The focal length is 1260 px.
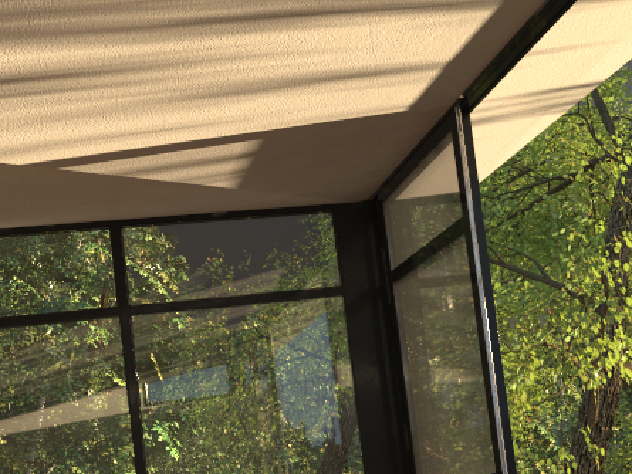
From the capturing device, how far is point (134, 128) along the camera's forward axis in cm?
424

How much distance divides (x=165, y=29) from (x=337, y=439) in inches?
148

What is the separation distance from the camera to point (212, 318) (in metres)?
6.72

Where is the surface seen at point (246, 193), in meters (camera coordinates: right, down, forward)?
(-0.31, -0.20, 5.96)

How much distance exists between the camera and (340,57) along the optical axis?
4.01 m

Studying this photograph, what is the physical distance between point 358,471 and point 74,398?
1500 millimetres

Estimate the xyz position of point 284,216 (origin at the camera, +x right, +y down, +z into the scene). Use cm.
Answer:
(-16, -11, 688)

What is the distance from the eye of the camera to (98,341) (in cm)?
662

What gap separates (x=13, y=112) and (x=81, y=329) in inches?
119

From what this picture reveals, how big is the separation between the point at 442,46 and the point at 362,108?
2.17 ft

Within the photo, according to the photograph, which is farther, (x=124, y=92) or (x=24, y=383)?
(x=24, y=383)

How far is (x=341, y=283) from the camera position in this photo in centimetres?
686

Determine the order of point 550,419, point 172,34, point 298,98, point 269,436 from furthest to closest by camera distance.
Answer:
point 550,419 > point 269,436 > point 298,98 > point 172,34

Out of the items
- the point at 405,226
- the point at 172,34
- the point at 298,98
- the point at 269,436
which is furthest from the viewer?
the point at 269,436

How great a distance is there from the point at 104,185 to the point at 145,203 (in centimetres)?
89

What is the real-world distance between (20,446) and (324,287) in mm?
1731

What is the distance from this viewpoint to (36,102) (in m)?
3.71

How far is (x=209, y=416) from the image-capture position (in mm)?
6631

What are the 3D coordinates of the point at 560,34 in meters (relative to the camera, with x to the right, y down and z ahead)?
(0.87, -0.72, 4.45)

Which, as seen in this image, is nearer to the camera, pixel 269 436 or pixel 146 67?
pixel 146 67

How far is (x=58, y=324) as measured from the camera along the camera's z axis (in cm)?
661

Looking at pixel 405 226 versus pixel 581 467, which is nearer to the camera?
pixel 405 226

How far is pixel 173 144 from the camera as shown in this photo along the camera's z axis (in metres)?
4.59
